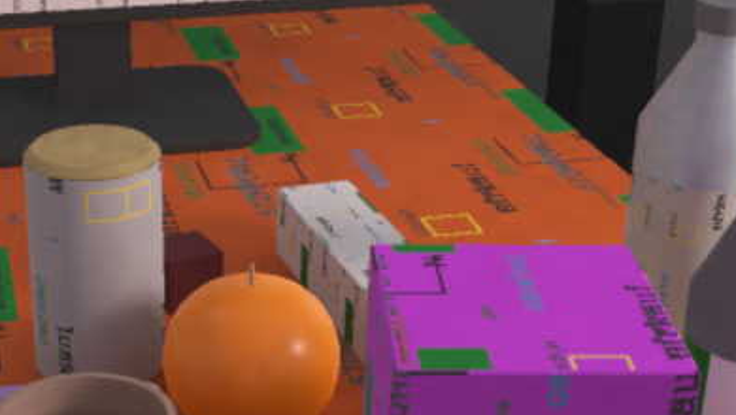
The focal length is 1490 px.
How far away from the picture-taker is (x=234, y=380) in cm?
65.5

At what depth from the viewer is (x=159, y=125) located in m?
1.06

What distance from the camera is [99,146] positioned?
0.71 m

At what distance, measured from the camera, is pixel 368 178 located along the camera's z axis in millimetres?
1007

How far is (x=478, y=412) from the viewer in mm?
360

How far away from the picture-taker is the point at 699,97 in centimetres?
68.9
